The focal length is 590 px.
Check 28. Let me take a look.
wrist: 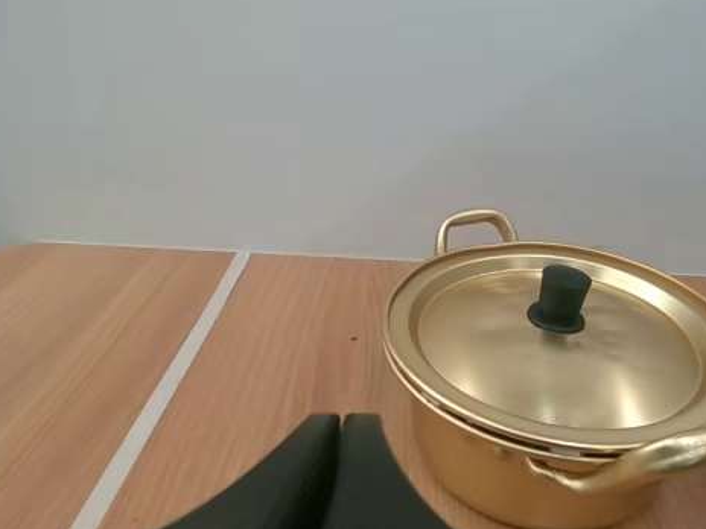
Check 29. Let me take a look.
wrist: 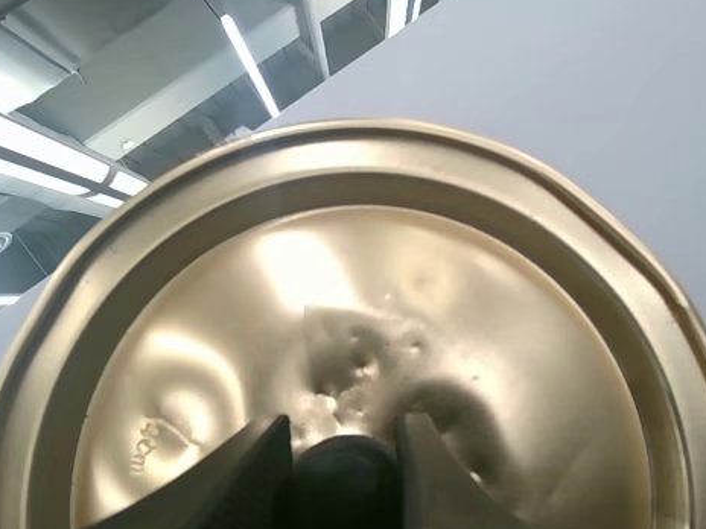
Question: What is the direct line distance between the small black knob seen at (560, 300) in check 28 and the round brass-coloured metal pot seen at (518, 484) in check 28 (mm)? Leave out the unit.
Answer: 83

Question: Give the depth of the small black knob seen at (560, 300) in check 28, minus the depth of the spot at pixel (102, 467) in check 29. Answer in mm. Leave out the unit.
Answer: 106

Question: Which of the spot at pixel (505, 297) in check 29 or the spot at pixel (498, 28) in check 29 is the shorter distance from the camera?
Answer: spot at pixel (505, 297) in check 29

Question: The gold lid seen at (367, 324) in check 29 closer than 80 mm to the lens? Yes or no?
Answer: No.

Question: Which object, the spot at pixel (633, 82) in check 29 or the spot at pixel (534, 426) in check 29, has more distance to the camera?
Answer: spot at pixel (633, 82) in check 29

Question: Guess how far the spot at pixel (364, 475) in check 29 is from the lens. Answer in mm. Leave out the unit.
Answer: 120

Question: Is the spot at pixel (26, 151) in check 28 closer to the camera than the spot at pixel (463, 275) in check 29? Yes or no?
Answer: No.

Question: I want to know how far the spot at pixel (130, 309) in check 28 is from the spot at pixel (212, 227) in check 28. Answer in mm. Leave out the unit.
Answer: 103

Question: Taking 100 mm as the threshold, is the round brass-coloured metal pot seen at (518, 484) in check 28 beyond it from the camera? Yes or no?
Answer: Yes.

